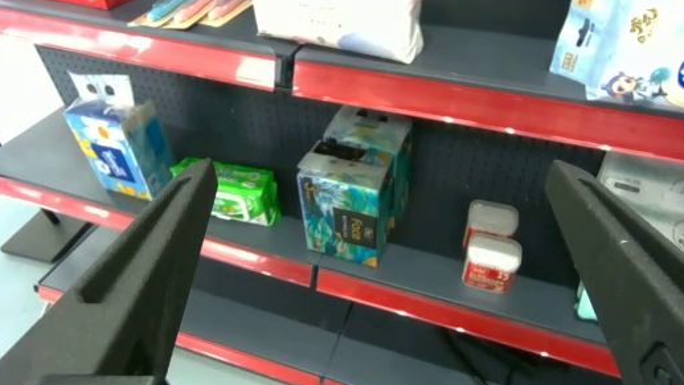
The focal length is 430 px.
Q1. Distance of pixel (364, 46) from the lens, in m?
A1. Approximately 0.482 m.

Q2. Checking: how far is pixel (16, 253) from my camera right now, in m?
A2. Approximately 1.253 m.

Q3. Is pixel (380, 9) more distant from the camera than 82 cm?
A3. No.

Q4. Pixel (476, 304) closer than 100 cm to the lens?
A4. Yes.

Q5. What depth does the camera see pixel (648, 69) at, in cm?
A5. Approximately 38.3 cm.

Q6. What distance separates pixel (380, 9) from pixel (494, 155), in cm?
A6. Approximately 39.1 cm.

